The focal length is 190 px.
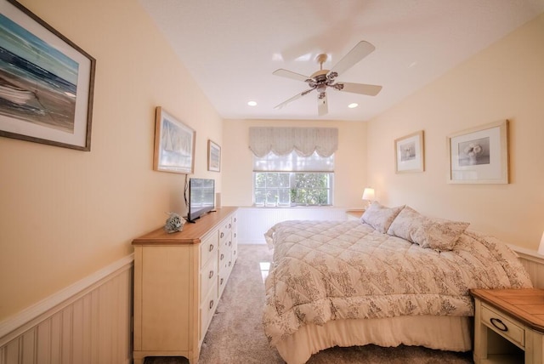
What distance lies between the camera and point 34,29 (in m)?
0.80

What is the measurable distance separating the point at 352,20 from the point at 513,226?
229 centimetres

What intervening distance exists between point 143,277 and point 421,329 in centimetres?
215

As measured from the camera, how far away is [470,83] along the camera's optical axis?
205 centimetres

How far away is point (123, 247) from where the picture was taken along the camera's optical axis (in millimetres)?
1315

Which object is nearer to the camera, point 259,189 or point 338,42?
point 338,42

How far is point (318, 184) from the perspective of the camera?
428cm

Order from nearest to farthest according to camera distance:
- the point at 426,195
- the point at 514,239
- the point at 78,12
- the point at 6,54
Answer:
1. the point at 6,54
2. the point at 78,12
3. the point at 514,239
4. the point at 426,195

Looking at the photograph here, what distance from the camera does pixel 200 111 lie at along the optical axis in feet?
9.00

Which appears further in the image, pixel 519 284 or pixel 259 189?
pixel 259 189

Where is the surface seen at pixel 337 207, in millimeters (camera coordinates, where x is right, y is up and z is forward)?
(1428, -551, 4180)

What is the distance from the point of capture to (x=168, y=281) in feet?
4.47

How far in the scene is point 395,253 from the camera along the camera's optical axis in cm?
164

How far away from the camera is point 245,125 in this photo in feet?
13.6

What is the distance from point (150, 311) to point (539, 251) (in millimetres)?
2642

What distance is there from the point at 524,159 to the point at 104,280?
331 centimetres

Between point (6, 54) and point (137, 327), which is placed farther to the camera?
point (137, 327)

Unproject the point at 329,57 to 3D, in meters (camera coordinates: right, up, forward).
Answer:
(0.61, 1.32, 2.03)

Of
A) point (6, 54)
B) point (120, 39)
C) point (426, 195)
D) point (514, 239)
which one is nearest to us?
point (6, 54)

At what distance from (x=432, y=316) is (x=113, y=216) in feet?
8.05

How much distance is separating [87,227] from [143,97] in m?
1.04

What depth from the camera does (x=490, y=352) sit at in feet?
4.66

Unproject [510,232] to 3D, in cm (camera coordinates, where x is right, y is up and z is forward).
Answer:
(217, -46, 173)
